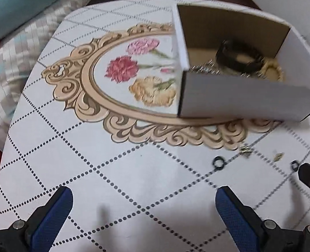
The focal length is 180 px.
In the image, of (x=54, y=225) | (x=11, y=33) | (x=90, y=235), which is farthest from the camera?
(x=11, y=33)

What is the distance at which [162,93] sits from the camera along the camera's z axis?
196 millimetres

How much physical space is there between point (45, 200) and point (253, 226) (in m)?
0.187

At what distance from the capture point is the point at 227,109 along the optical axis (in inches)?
6.46

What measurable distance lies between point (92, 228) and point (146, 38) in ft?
0.846

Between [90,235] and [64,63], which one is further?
[64,63]

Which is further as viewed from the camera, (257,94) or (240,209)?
(257,94)

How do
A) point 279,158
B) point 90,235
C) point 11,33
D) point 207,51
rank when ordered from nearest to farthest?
point 90,235
point 279,158
point 207,51
point 11,33

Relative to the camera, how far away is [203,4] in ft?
0.968

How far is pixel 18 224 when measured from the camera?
0.055 m

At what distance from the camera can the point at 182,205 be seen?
14.5 centimetres

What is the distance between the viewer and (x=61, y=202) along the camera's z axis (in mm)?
86

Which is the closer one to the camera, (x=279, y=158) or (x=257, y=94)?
(x=257, y=94)

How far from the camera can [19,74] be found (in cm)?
25.1

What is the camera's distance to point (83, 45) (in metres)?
0.246

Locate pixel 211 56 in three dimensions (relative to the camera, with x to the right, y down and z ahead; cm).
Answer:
(7.9, -9.6, 21.9)

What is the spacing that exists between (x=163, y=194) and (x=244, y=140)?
0.101 metres

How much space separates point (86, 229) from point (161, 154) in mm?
105

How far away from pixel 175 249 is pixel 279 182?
0.129 metres

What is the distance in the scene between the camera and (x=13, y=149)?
17.2 centimetres

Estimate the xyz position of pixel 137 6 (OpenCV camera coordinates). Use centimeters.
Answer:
(-3.1, -24.3, 29.4)

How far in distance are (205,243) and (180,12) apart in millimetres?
248

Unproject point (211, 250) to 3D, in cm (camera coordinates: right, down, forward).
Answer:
(5.5, 11.3, 12.5)
